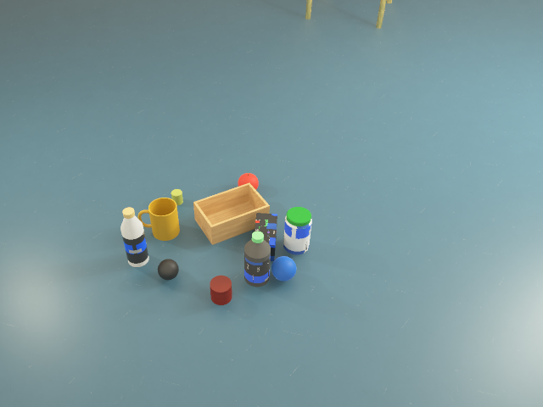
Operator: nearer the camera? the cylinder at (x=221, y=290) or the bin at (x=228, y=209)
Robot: The cylinder is closest.
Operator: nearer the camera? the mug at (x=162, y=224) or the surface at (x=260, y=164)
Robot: The mug at (x=162, y=224) is closest.
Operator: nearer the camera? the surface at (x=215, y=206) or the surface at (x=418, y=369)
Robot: The surface at (x=418, y=369) is closest.
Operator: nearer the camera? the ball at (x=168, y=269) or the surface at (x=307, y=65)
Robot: The ball at (x=168, y=269) is closest.
